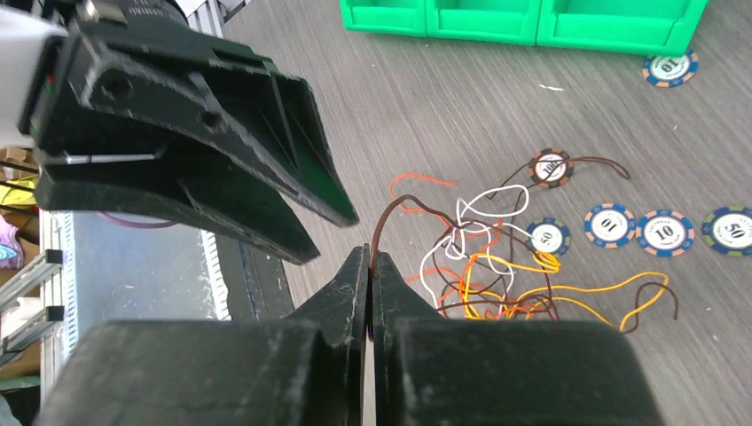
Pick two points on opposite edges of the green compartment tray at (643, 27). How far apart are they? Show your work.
True span ≈ 35.7 cm
Edge pixels: (346, 27), (695, 27)
Span in the image = 695 − 346 = 349 px
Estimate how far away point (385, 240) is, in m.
0.44
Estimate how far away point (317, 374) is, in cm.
4.1
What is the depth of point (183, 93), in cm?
13.7
